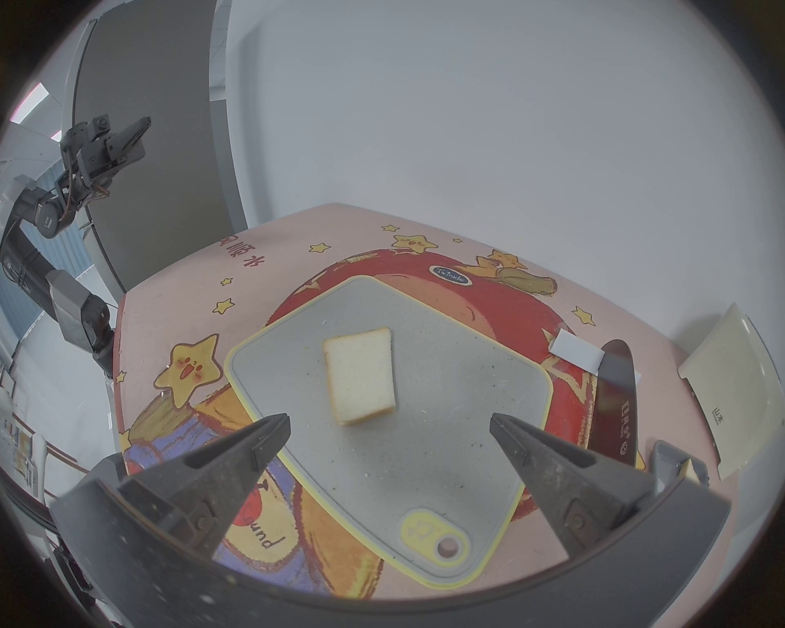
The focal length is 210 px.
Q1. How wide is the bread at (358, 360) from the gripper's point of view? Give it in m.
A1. Roughly 0.05 meters

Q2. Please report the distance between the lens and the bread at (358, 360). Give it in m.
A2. Roughly 0.18 meters

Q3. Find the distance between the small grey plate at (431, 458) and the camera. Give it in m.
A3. Roughly 0.13 meters

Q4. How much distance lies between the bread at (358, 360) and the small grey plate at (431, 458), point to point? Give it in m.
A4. Roughly 0.09 meters

